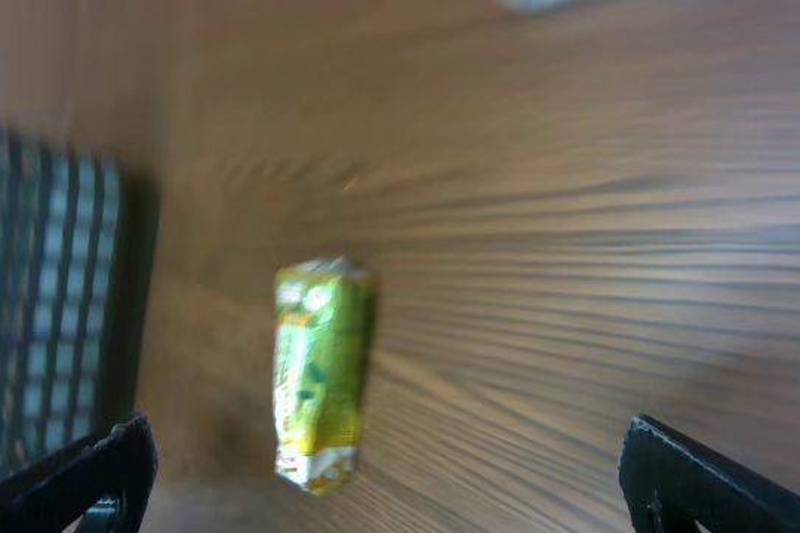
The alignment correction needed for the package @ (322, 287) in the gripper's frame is 38 mm to the left and 60 mm down.
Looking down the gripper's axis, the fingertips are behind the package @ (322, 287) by 181 mm.
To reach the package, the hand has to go left.
